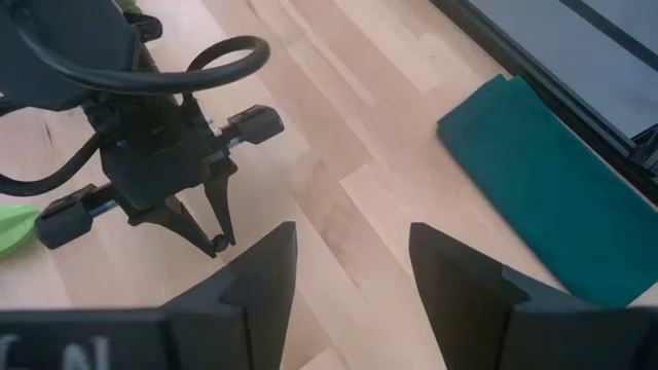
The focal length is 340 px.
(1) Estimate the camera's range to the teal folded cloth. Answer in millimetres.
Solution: 318
